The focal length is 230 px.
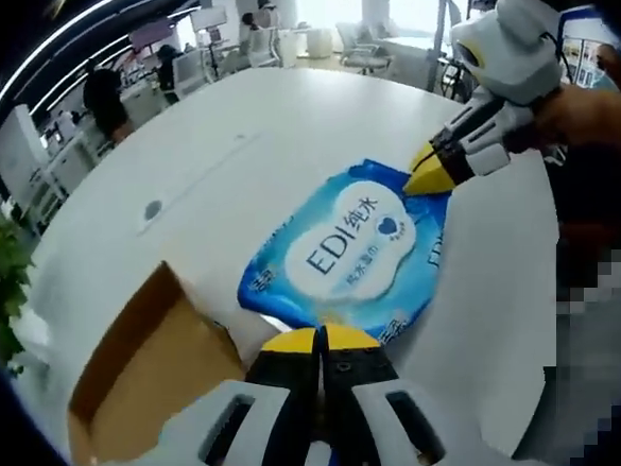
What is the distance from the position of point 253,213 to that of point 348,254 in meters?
0.160

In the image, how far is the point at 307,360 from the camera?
7.4 centimetres

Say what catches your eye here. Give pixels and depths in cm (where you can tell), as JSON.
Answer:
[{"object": "white table", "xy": [239, 143], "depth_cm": 37.8}, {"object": "wet wipes pack", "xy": [345, 252], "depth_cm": 15.4}, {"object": "cardboard box", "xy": [149, 372]}]

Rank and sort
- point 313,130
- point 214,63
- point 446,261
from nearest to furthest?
point 446,261
point 313,130
point 214,63

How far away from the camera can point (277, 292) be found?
0.143 metres

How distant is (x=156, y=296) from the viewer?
18.3cm

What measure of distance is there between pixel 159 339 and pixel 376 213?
239 mm

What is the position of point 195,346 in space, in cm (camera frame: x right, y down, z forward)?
(-10.8, 10.6, 17.1)

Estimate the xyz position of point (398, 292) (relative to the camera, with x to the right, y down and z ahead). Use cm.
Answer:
(5.8, 4.0, 13.7)

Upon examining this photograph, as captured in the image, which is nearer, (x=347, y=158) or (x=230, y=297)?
(x=230, y=297)

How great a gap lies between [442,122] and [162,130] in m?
0.741

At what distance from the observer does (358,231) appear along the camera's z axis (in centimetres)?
16.3

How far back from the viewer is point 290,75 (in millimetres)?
624

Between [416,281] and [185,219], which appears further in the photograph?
[185,219]

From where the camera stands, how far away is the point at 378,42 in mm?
1478

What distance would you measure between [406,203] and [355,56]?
283.9 cm

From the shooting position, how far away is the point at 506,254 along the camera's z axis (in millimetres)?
197

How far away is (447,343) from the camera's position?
16.0cm
